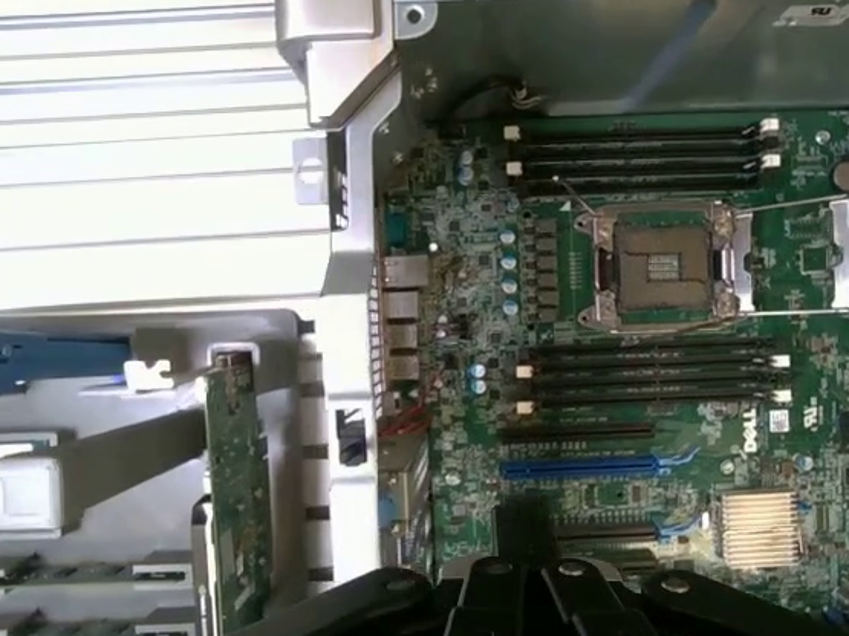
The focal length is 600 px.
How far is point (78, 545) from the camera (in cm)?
37.4
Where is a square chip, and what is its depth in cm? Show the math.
Pixel: (664, 260)
Edge pixels: (617, 267), (710, 265)
Span in pixels = √((710 − 617)² + (267 − 265)²) = 93 px
Physical span ≈ 5.5 cm
Depth = focal length × physical span ÷ span in pixels = 600 × 5.5 ÷ 93 = 35.5 cm
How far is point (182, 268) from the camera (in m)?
0.379
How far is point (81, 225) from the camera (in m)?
0.379
